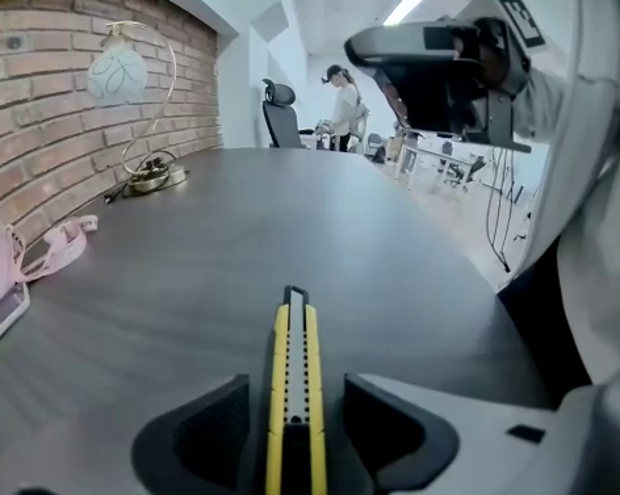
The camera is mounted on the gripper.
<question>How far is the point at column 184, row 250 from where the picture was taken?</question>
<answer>199mm</answer>
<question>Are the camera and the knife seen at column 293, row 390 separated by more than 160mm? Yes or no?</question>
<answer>no</answer>
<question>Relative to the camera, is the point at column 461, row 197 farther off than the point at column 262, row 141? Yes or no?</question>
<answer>yes</answer>
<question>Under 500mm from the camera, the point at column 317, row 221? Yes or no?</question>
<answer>yes</answer>
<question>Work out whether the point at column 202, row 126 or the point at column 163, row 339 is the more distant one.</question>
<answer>the point at column 202, row 126</answer>
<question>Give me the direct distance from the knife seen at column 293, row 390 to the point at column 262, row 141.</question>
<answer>1514mm</answer>
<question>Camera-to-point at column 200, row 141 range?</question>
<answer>900mm</answer>
